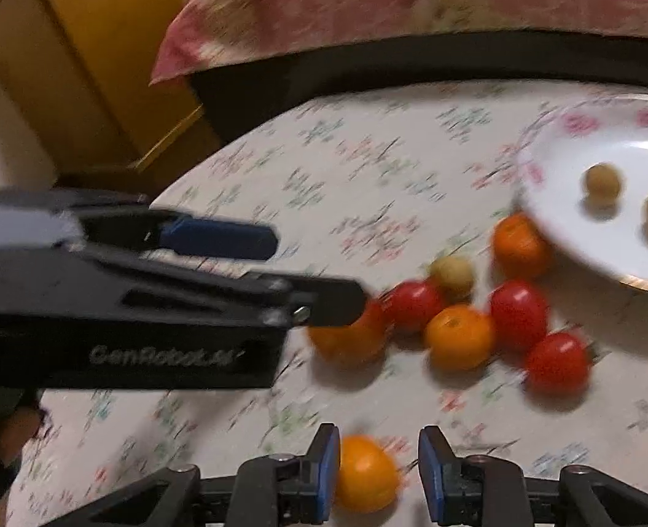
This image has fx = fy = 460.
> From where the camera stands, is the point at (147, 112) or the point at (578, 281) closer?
the point at (578, 281)
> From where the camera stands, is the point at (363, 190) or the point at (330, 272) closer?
the point at (330, 272)
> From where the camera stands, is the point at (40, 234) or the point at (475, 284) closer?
the point at (40, 234)
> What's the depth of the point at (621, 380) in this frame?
17.6 cm
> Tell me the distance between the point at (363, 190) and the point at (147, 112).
74.0 cm
